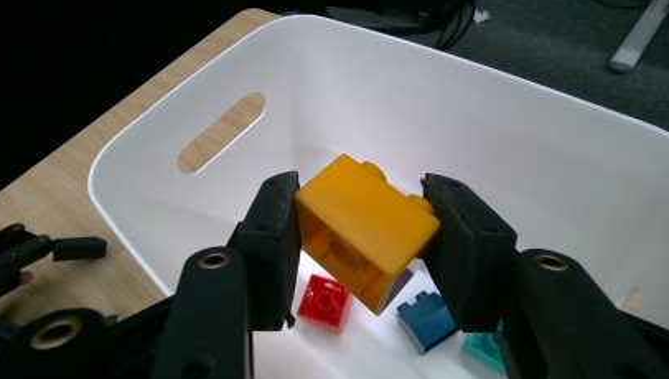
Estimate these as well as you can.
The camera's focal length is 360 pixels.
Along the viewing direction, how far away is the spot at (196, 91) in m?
Roughly 0.23 m from the viewpoint.
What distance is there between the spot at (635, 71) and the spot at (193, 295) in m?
They're about 1.62 m apart.
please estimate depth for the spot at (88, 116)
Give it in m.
0.67 m, roughly.
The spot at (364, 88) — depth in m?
It's roughly 0.26 m from the lens.
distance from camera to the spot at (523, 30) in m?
Roughly 1.43 m from the viewpoint.
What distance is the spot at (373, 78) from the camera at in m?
Maybe 0.25 m.
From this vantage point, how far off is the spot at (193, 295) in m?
It's 0.06 m away.
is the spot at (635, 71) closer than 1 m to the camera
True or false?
false
